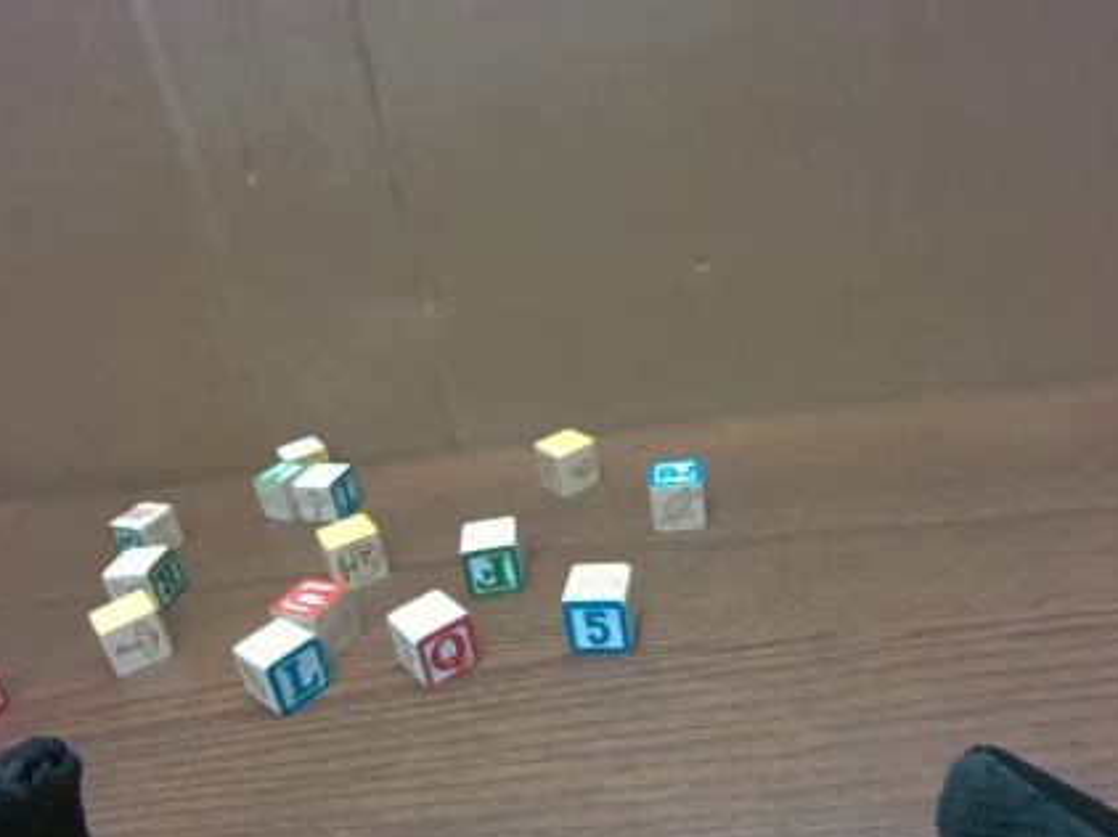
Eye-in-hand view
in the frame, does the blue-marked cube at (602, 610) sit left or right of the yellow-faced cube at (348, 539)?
right
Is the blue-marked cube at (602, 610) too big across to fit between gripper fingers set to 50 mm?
no
